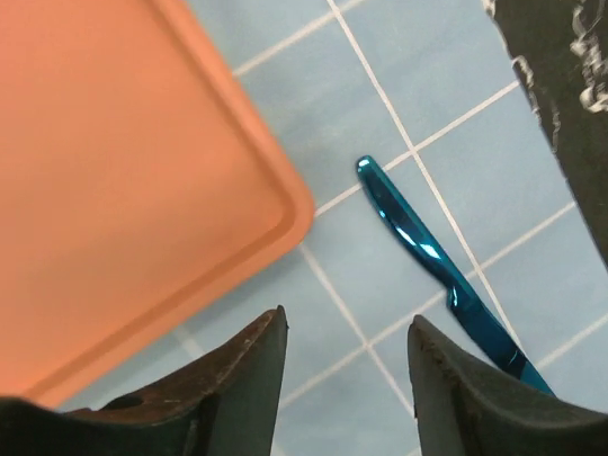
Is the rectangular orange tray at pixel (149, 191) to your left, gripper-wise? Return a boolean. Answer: True
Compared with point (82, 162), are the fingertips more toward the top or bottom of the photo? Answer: Bottom
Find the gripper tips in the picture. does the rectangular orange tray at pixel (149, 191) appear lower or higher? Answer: Higher
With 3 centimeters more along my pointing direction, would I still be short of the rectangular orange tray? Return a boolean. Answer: True
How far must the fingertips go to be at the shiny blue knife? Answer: 15.1 centimeters
